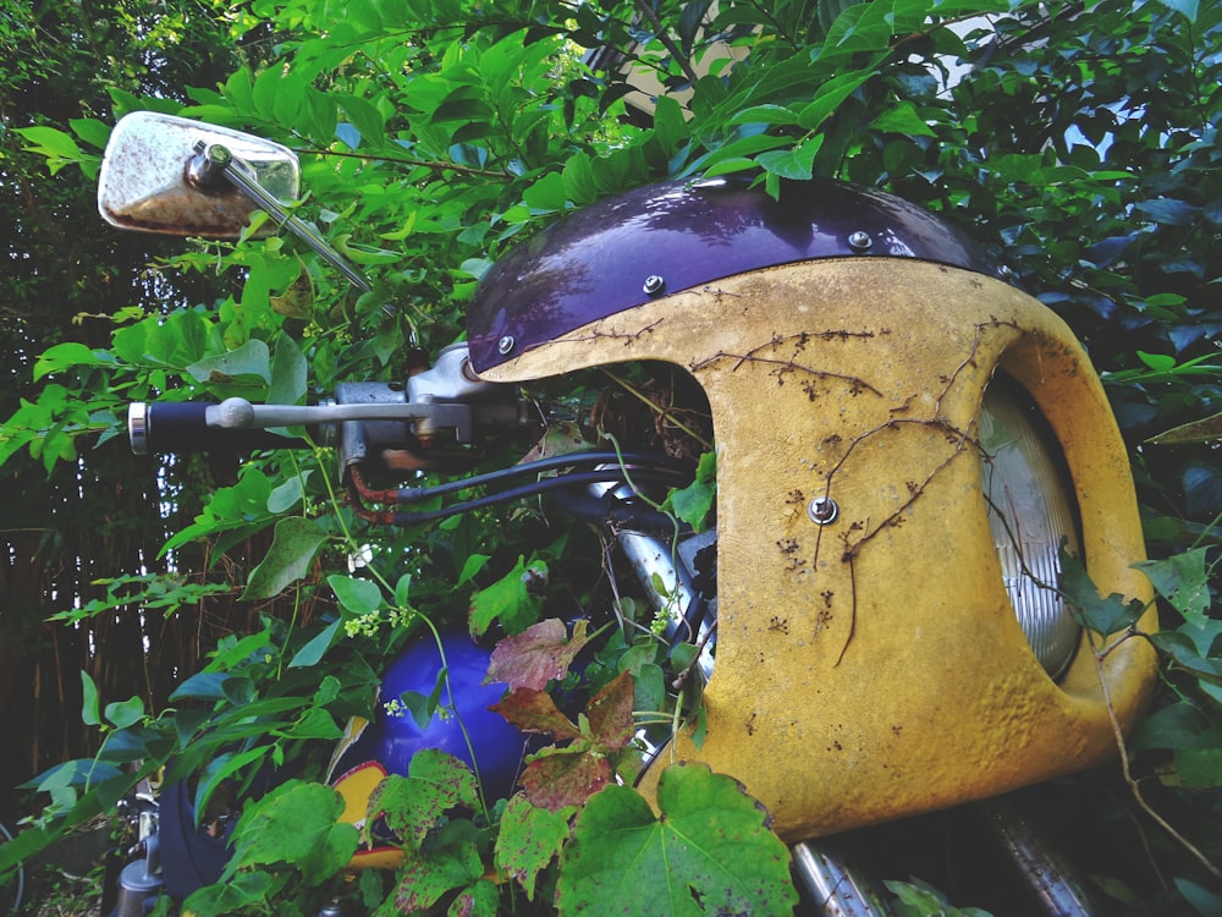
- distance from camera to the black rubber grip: 63 centimetres
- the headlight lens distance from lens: 64 centimetres
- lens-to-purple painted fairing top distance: 61 centimetres
